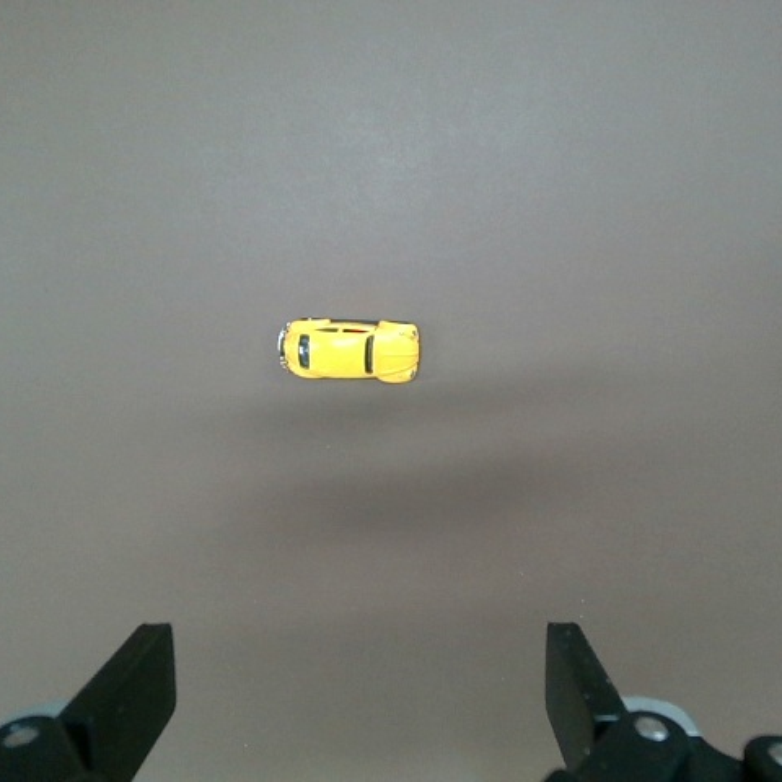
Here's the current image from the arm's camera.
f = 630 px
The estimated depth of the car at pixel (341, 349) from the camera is 47.2 cm.
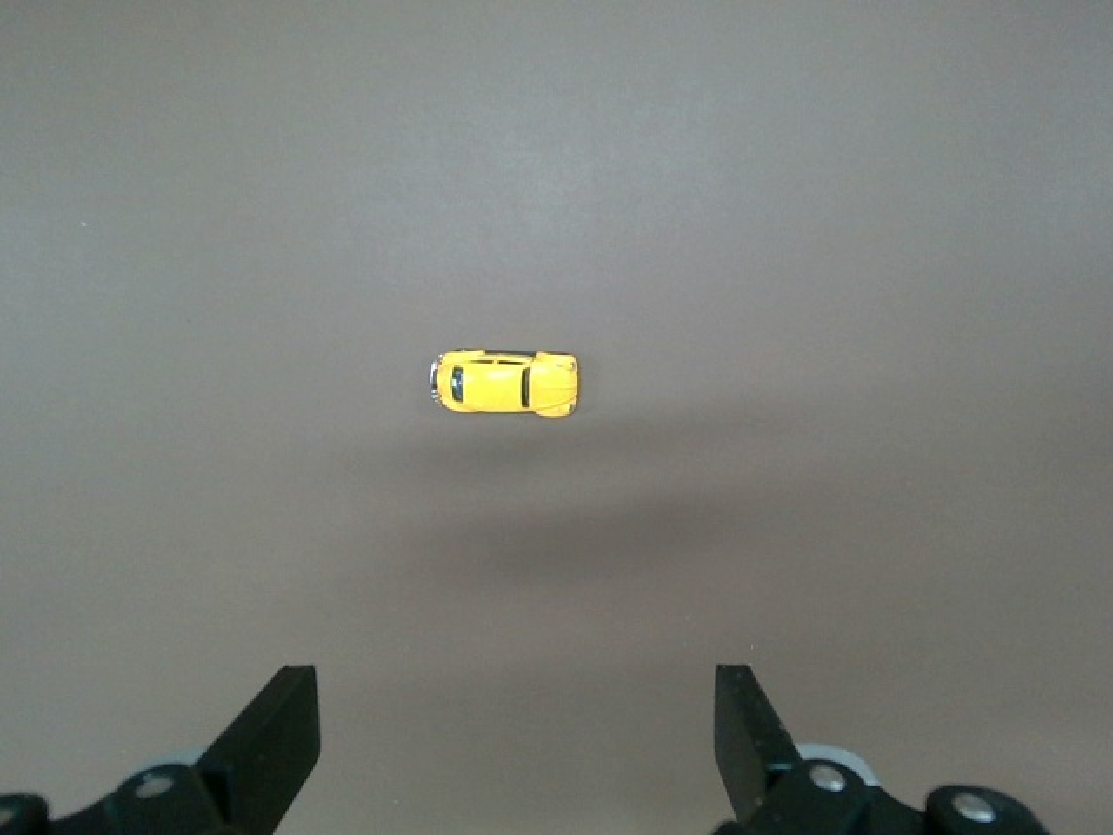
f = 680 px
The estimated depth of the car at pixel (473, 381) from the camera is 48.2 cm.
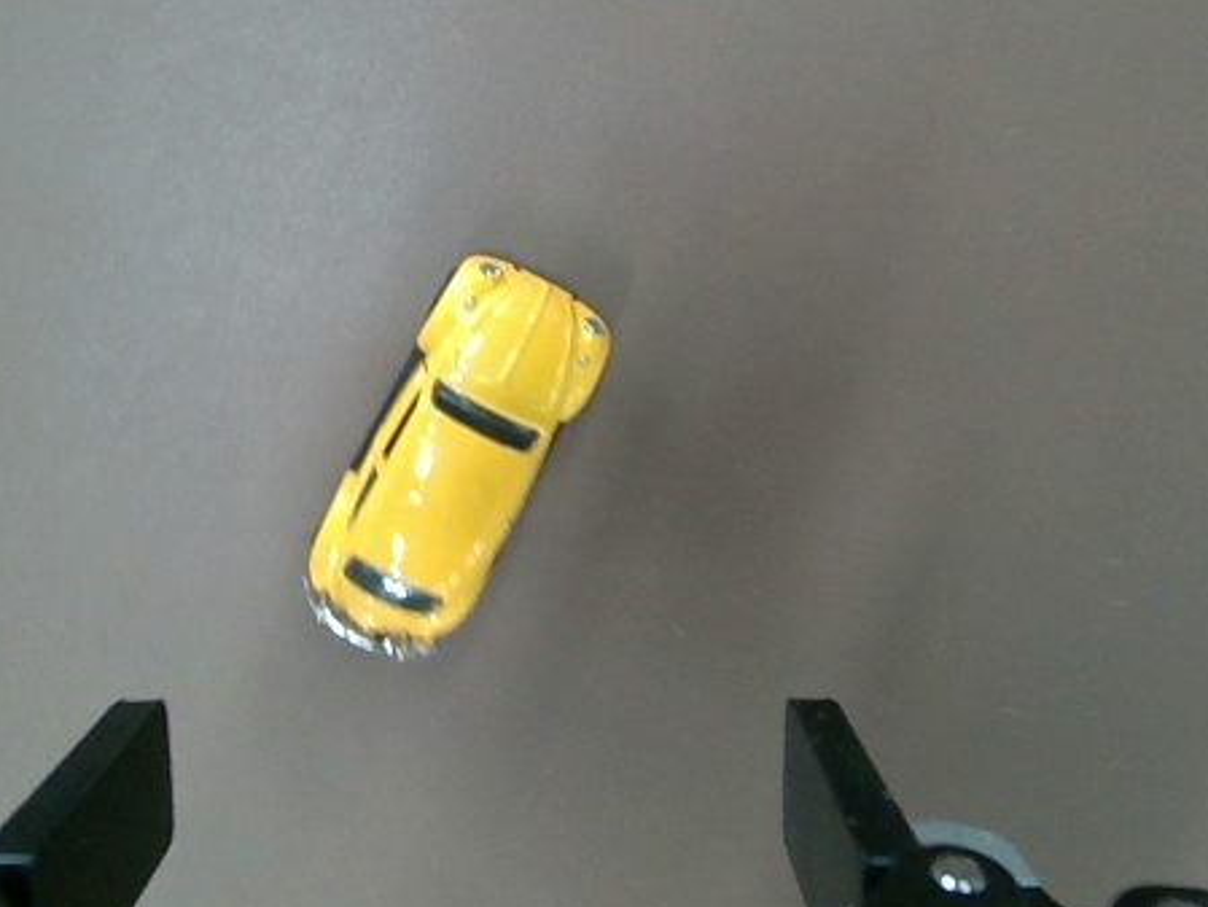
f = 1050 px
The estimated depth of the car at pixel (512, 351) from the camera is 26.3 cm.
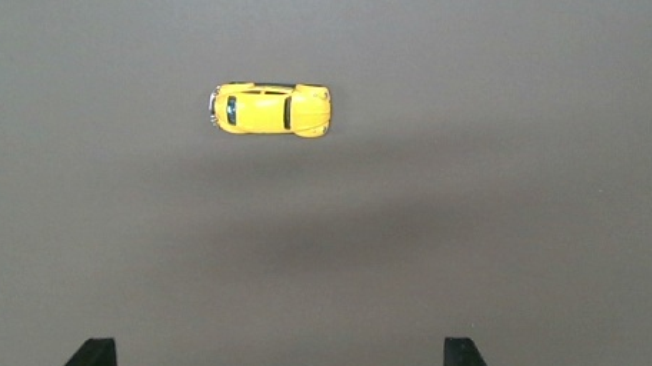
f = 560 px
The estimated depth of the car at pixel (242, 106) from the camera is 48.6 cm.
